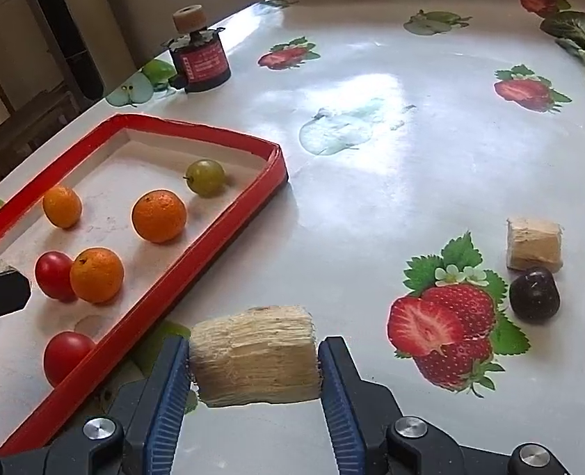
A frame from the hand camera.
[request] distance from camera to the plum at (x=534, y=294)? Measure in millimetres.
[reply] 184 millimetres
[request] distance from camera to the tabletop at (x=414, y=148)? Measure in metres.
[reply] 0.304 metres
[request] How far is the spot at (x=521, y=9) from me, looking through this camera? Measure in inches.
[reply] 18.1 inches
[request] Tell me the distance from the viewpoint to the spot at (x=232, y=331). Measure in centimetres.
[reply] 11.9 centimetres
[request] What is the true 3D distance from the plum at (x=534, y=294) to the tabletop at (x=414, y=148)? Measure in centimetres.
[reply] 15.4 centimetres
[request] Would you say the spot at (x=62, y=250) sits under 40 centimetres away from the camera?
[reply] Yes
